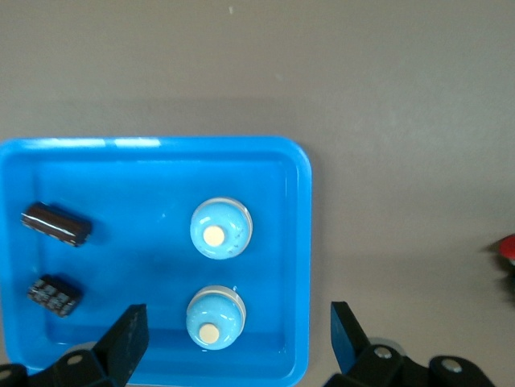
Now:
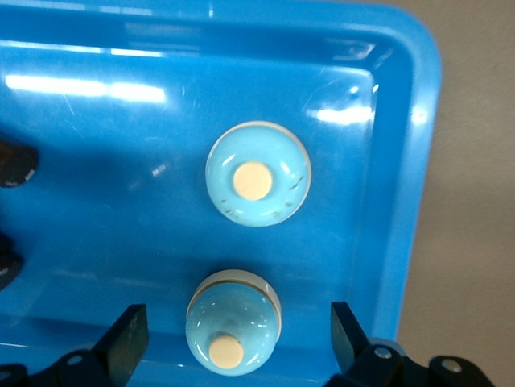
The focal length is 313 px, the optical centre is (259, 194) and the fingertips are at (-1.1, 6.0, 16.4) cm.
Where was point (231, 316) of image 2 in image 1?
[212, 313]
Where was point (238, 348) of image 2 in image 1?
[216, 331]
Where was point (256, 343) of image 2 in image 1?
[227, 328]
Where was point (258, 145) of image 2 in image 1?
[216, 215]
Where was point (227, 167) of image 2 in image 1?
[200, 228]
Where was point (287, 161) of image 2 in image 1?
[234, 222]
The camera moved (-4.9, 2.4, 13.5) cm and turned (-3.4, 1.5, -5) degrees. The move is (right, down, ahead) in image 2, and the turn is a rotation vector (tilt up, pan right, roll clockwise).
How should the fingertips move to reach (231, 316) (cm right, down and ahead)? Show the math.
Match in image 1: (212, 313)
Lens distortion: small
Corrected for the turn = (212, 313) rotated by (3.4, -1.5, 5) degrees = (195, 288)
Disparity in x = 195 - 231 = -36 px
Pixels from centre = 195 - 259 = -64 px
Depth = (focal length × move right - pixels from centre × move ahead) / disparity = (313 × (-4.9) - (-64) × 13.5) / (-36) = (-1533.7 - (-864)) / (-36) = -669.7 / (-36) = 18.6 cm
Right of the camera = (x - centre x) × depth / focal length = (231 - 259) × 18.6 / 313 = -1.7 cm
Down from the camera = (y - centre y) × depth / focal length = (316 - 194) × 18.6 / 313 = 7.2 cm
From the fingertips = (right, down, depth) - fingertips = (-1.7, 7.2, 18.6) - (-1.1, 6.0, 16.4) = (-0.6, 1.2, 2.2) cm
Between the fingers? no
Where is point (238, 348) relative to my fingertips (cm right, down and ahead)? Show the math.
Match in image 1: (216, 331)
Lens distortion: small
Corrected for the turn = (216, 331) rotated by (3.4, -1.5, 5) degrees = (198, 305)
Disparity in y = 305 - 348 = -43 px
Pixels from centre = 305 - 194 = 111 px
Depth = (focal length × move down - pixels from centre × move ahead) / disparity = (313 × 2.4 - 111 × 13.5) / (-43) = (751.2 - 1498.5) / (-43) = -747.3 / (-43) = 17.4 cm
Right of the camera = (x - centre x) × depth / focal length = (238 - 259) × 17.4 / 313 = -1.2 cm
Down from the camera = (y - centre y) × depth / focal length = (348 - 194) × 17.4 / 313 = 8.6 cm
From the fingertips = (right, down, depth) - fingertips = (-1.2, 8.6, 17.4) - (-1.1, 6.0, 16.4) = (-0.1, 2.6, 1.0) cm
Between the fingers? no
